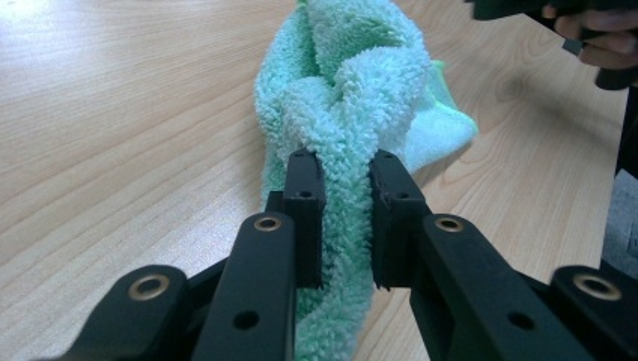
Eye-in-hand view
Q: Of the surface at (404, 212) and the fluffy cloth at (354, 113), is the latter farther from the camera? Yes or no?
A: yes
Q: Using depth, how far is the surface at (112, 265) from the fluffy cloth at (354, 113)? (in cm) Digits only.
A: 10.8
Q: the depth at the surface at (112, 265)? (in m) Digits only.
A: 0.125
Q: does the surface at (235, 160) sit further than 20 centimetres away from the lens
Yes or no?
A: no
